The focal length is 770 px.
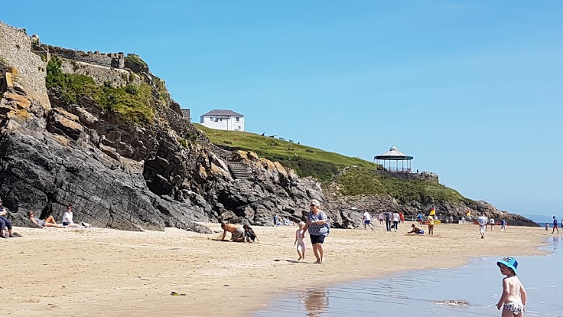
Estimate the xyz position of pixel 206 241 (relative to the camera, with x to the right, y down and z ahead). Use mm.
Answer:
(-2472, 2709, 25377)

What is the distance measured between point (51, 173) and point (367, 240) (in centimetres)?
1807

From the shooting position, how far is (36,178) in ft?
80.3

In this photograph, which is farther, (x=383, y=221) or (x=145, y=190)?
(x=383, y=221)

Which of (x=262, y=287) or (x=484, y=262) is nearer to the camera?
(x=262, y=287)

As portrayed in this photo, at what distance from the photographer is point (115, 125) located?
43.0 metres

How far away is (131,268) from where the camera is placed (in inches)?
663

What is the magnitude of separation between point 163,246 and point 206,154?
2556 cm

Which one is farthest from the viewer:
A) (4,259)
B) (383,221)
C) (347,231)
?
(383,221)

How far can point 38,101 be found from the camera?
36.0 metres

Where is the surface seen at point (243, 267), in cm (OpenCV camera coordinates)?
(-96, 262, 1896)

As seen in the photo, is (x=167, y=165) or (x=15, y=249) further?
(x=167, y=165)

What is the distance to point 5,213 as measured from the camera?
2111cm

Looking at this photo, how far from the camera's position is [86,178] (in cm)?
2610

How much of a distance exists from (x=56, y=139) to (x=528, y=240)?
3617 cm

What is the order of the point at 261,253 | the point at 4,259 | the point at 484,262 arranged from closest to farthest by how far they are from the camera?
the point at 4,259
the point at 261,253
the point at 484,262

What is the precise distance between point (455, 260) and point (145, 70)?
34.1 m

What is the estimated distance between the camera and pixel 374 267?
22.3m

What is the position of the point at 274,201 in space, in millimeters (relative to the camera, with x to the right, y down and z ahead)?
(-482, 2511, 46081)

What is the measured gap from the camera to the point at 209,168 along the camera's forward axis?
44.8m

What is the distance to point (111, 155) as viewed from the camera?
1486 inches

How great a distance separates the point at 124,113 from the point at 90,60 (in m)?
8.69

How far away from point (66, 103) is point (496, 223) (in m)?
55.3
